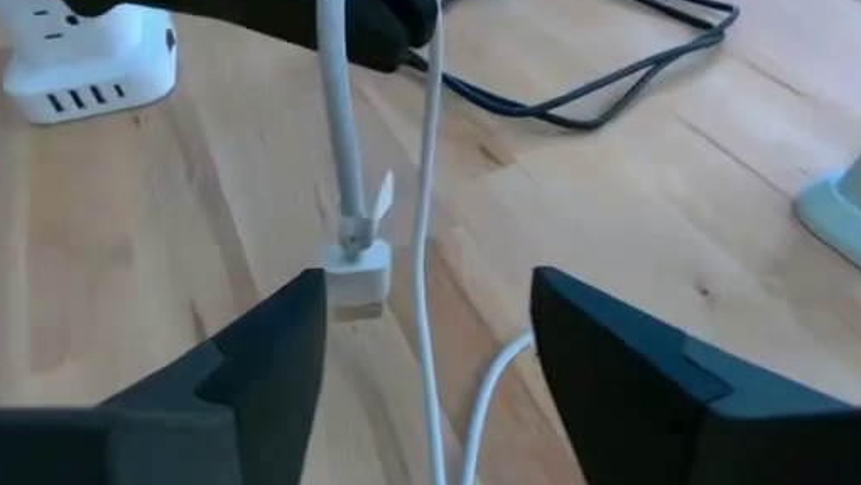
Q: If the pale blue-white cube-shaped power block located at column 860, row 207 were reflected across the gripper in the camera view, which side of the gripper would it end up on, left or right?
A: Left
Q: Which way, left or right in the camera's view, would the pale blue-white cube-shaped power block located at column 860, row 207 move if kicked on the side turned away from the white charger block located at column 90, row 68?
A: Left
Q: Which direction, left or right, do you sweep the white charger block located at column 90, row 68 to get it farther from the gripper, as the camera sees it?
A: Left
